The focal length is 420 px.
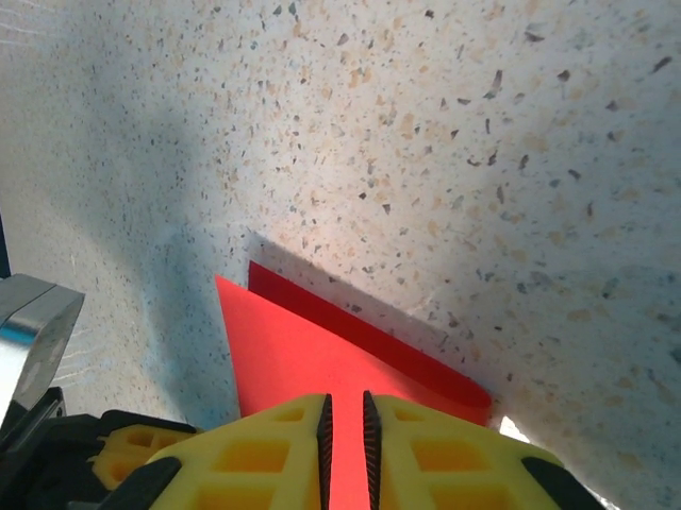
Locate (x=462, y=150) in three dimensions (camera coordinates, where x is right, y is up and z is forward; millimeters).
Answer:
(26, 24, 90)

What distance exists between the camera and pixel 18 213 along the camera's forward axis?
46.7 cm

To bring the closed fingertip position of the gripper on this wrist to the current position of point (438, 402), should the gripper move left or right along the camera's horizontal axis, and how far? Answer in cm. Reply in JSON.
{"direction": "right", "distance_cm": 2.2}

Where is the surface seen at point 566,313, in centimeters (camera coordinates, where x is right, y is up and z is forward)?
(4.4, -1.1, 8.0)

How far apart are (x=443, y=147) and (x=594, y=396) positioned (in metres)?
0.06

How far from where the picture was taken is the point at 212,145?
15.8 centimetres

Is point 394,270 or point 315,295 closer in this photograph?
point 394,270

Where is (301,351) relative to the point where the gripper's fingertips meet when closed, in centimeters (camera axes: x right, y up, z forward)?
(-1.3, 0.8, 2.6)

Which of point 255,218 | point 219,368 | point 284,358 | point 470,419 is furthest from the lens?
point 219,368

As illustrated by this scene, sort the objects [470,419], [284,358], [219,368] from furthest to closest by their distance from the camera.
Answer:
[219,368] > [284,358] > [470,419]

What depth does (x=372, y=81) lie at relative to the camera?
0.10 metres

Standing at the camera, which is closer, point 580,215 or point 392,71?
point 580,215

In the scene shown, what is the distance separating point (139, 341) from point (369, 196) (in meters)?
0.20

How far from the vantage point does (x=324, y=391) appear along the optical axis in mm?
117

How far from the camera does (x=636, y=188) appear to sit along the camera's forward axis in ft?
0.23

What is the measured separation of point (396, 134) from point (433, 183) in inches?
0.62

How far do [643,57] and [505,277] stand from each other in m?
0.04

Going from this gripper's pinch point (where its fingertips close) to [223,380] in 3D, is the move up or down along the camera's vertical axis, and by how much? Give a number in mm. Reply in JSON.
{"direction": "down", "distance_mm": 19}

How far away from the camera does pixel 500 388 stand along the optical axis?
0.304ft

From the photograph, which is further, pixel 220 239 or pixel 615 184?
pixel 220 239

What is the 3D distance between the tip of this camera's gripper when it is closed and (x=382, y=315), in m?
0.03

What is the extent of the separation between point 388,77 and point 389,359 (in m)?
0.07

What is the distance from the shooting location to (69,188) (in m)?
0.30

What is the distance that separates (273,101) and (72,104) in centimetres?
21.3

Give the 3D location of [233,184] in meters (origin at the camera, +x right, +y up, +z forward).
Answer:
(-0.040, 0.028, 0.153)

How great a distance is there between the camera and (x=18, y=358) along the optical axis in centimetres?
12.0

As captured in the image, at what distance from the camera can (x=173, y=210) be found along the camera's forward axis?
0.19m
